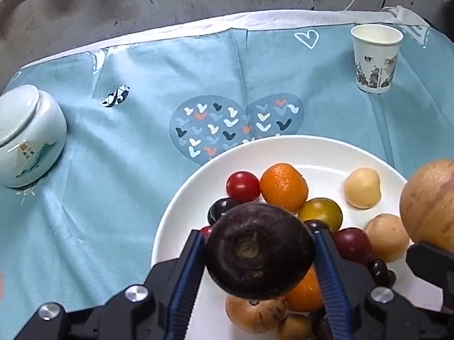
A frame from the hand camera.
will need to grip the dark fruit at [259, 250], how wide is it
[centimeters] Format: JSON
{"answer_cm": 4.0}

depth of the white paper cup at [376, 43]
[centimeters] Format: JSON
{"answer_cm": 33.8}

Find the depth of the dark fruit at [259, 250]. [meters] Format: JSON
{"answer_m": 0.110}

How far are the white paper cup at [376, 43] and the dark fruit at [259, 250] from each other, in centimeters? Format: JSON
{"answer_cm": 32.6}

